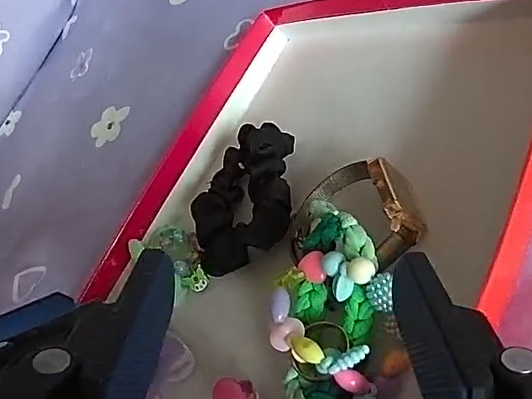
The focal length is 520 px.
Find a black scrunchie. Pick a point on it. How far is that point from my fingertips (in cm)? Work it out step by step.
Where the fingertips would meet: at (278, 269), depth ≈ 12.9 cm
Black scrunchie: at (263, 147), depth ≈ 26.5 cm
Forward = object depth - fingertip depth = 26.5 - 12.9 = 13.6 cm
Right of the fingertips ≈ -0.7 cm
Down from the fingertips ≈ -2.6 cm
Total distance = √(forward² + right² + down²) = √(13.6² + (-0.7)² + (-2.6)²) = 13.9 cm
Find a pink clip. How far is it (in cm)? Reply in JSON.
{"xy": [234, 397], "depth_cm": 18.4}
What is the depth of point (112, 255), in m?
0.286
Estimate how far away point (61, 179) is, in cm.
42.1
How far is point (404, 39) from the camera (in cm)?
28.3
